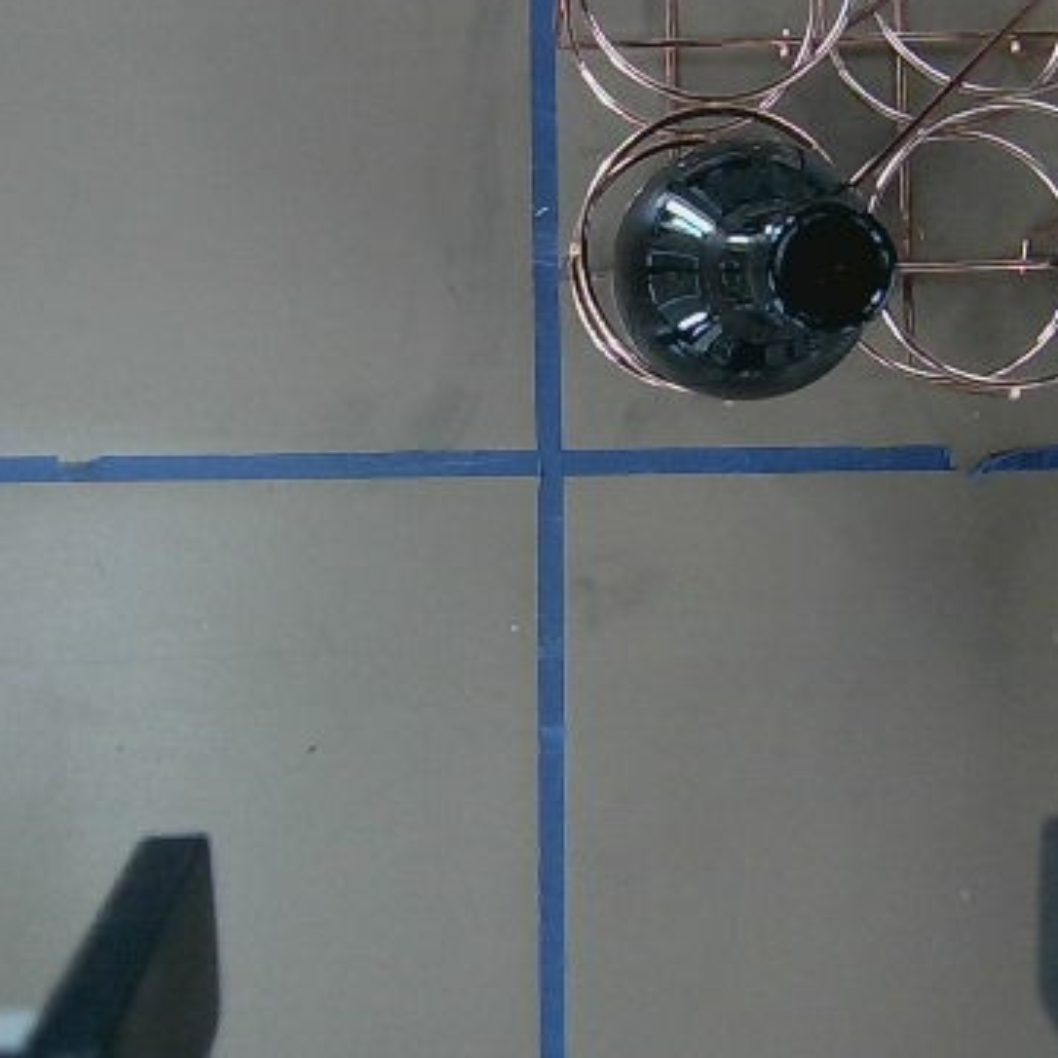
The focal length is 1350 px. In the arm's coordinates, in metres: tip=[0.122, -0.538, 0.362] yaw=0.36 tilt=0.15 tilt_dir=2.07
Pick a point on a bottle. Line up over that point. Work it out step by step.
Bottle: pixel (755, 267)
Going straight down, the gripper lands at: (575, 559)
Gap right in the image ≈ 0.035 m
Gap up in the image ≈ 0.083 m
Image right, in the arm's axes = (cos(yaw), sin(yaw)) = (cos(0.36), sin(0.36)) = (0.936, 0.352)
Image up, in the arm's axes = (-sin(yaw), cos(yaw)) = (-0.352, 0.936)
Move = gap right × image right + gap up × image up = 0.035 × (0.936, 0.352) + 0.083 × (-0.352, 0.936) = (0.004, 0.090) m
New position = tip + move = (0.122, -0.538) + (0.004, 0.090) = (0.126, -0.448) m
Distance to move = √(0.004² + 0.090²) = 0.090 m
Lined up already (within 0.02 m)? 0.090 ≥ 0.02, so no
